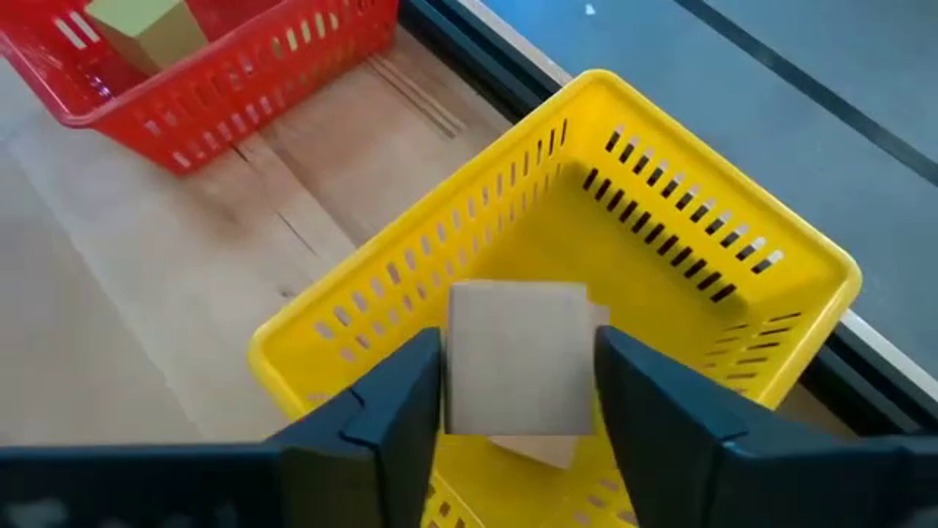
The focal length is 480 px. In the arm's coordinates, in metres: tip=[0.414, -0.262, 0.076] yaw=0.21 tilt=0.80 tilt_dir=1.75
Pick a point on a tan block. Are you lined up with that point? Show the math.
Tan block: at (516, 360)
Going straight down, the gripper lands at: (520, 346)
Gap right in the picture ≈ -0.002 m
Gap up in the picture ≈ -0.006 m
Picture right, in the arm's axes = (cos(yaw), sin(yaw)) = (cos(0.21), sin(0.21)) = (0.978, 0.208)
Picture up, in the arm's axes = (-sin(yaw), cos(yaw)) = (-0.208, 0.978)
Move = gap right * picture right + gap up * picture up = -0.002 * (0.978, 0.208) + (-0.006) * (-0.208, 0.978) = (-0.001, -0.006) m
Goal = tip + move = (0.414, -0.262) + (-0.001, -0.006) = (0.413, -0.268) m
Distance to move = sqrt((-0.001)^2 + (-0.006)^2) = 0.006 m
Lined up (within 0.02 m)? 0.006 < 0.02, so yes
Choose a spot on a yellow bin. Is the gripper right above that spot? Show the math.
Yellow bin: at (689, 241)
Going straight down, the gripper lands at: (520, 346)
Gap right in the picture ≈ 0.076 m
Gap up in the picture ≈ 0.058 m
Picture right, in the arm's axes = (cos(yaw), sin(yaw)) = (cos(0.21), sin(0.21)) = (0.978, 0.208)
Picture up, in the arm's axes = (-sin(yaw), cos(yaw)) = (-0.208, 0.978)
Move = gap right * picture right + gap up * picture up = 0.076 * (0.978, 0.208) + 0.058 * (-0.208, 0.978) = (0.062, 0.073) m
Goal = tip + move = (0.414, -0.262) + (0.062, 0.073) = (0.476, -0.189) m
Distance to move = sqrt(0.062^2 + 0.073^2) = 0.096 m
Lined up (within 0.02 m)? 0.096 >= 0.02, so no
